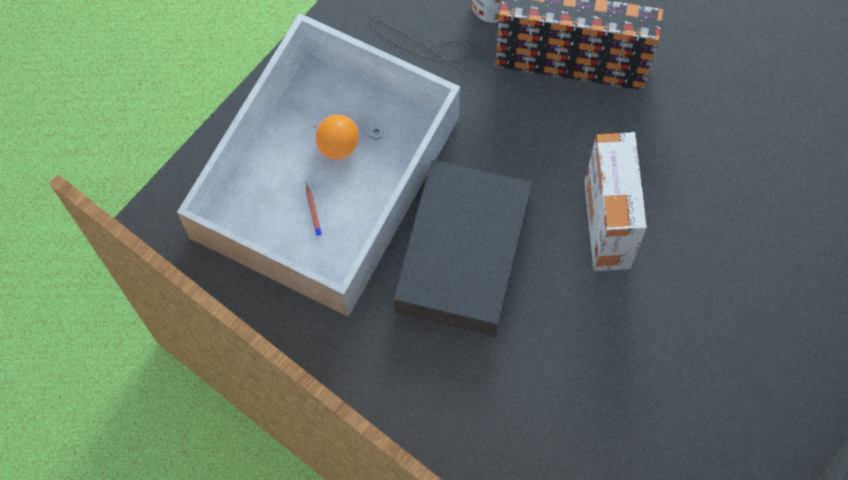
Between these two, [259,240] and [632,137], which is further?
[259,240]

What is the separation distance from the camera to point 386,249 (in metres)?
2.341

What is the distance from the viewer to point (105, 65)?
3168 mm

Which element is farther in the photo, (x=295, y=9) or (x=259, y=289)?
(x=295, y=9)

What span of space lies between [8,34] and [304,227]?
3.964ft

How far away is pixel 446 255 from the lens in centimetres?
225.9

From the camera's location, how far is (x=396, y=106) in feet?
7.965

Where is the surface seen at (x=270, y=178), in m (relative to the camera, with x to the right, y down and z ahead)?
(-0.259, -0.104, 2.384)

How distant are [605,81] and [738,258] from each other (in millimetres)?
380

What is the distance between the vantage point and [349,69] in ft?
8.004

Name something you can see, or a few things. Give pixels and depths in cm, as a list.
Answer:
- pen (313, 210): 235.2 cm

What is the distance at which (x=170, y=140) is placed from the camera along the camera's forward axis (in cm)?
310.4

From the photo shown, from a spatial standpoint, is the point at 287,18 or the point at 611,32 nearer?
the point at 611,32

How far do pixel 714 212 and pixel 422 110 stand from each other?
1.714ft

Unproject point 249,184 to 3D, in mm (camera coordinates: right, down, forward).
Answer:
(-294, -93, 2380)

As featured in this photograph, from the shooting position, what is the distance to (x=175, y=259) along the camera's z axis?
2.339 meters

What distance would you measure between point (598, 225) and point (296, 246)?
1.640 ft

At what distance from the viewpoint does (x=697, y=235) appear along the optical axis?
2345 millimetres
